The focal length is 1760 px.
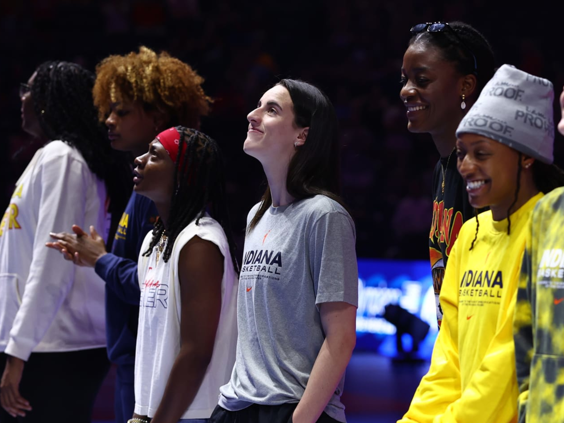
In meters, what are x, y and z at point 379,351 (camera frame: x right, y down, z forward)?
(1.03, 1.48, 18.59)

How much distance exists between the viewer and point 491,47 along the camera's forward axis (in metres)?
5.85

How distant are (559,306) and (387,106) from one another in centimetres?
1909

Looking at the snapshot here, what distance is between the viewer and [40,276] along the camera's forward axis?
7.46 metres

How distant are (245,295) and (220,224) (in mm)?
963

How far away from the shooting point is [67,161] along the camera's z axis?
7.77m

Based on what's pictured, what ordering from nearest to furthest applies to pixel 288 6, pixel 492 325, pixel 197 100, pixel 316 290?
pixel 492 325 < pixel 316 290 < pixel 197 100 < pixel 288 6

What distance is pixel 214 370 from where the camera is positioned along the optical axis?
623 centimetres

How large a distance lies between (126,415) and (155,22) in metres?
18.5

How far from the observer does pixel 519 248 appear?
4.62m

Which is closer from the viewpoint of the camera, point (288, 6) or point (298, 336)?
point (298, 336)

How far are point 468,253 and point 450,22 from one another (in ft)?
4.50

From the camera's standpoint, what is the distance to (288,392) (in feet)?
17.7

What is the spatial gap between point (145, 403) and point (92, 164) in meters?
1.98

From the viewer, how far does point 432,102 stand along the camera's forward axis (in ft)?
18.8

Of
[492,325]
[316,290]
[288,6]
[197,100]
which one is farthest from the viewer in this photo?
[288,6]

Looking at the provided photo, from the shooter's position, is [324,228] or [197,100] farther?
[197,100]

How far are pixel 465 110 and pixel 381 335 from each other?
41.5 feet

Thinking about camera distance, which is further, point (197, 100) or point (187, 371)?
point (197, 100)

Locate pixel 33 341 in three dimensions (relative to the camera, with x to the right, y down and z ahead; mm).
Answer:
(-1023, 535, 7281)

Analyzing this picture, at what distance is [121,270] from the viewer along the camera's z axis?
677 centimetres

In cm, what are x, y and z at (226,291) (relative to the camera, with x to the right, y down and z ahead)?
(-20, 29, 634)

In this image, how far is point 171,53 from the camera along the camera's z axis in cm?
2312
